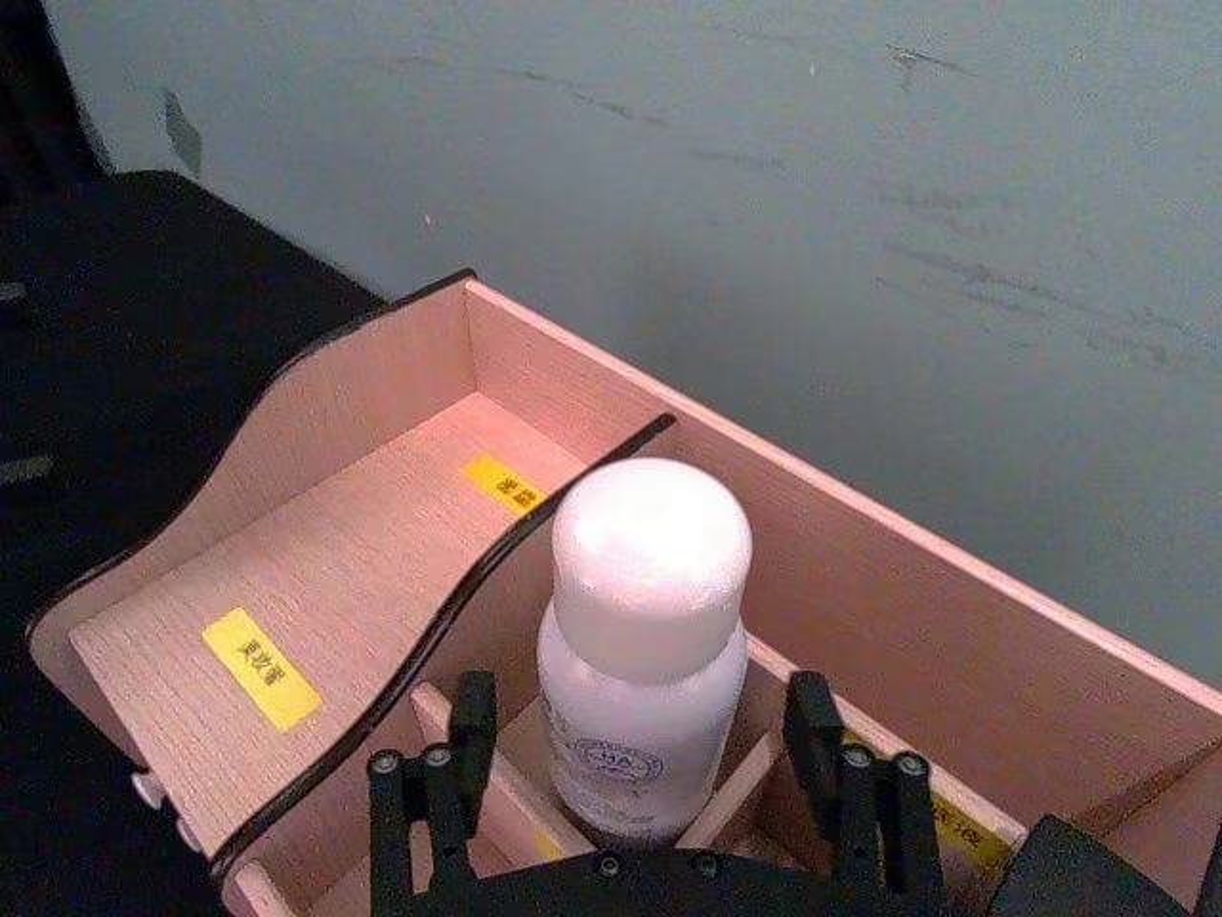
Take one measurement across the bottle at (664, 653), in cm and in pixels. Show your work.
Actual size: about 4.1 cm
Edge pixels: (538, 647), (744, 657)
Size in pixels = sqrt((744 - 538)^2 + (657 - 647)^2) = 206 px
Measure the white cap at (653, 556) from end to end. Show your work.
Actual size: about 4.1 cm
Edge pixels: (653, 459), (653, 682)
Size in pixels = 682 - 459 = 223 px
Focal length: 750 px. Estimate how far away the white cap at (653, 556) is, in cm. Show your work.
Distance = focal length * actual size / size in pixels = 750 * 4.1 / 223 = 13.8 cm
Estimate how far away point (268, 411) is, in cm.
25.5
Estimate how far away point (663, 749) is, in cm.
14.5
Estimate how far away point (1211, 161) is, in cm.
19.6
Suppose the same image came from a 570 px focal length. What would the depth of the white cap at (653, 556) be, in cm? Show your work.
Distance = focal length * actual size / size in pixels = 570 * 4.1 / 223 = 10.5 cm
